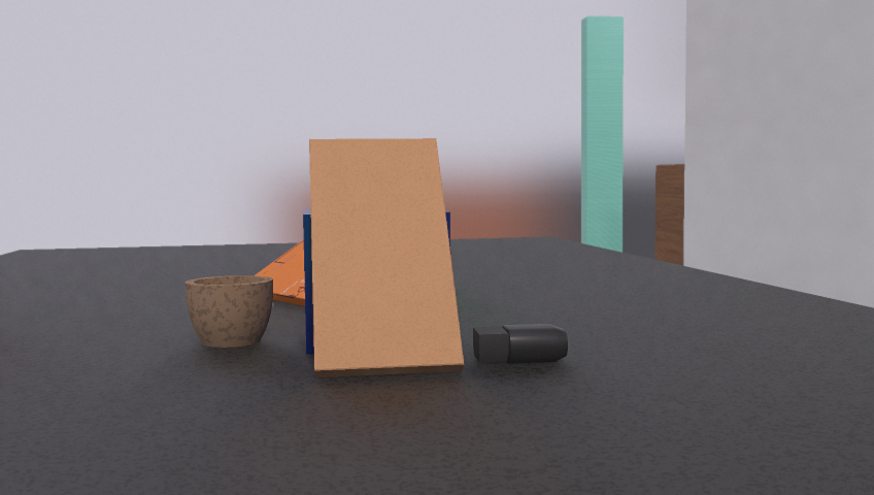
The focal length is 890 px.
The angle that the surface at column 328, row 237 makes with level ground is 53 degrees.
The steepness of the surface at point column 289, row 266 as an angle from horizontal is 30 degrees.
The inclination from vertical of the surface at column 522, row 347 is 2 degrees.
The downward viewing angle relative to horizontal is 5 degrees.
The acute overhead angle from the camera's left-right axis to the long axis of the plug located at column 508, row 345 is 6 degrees.
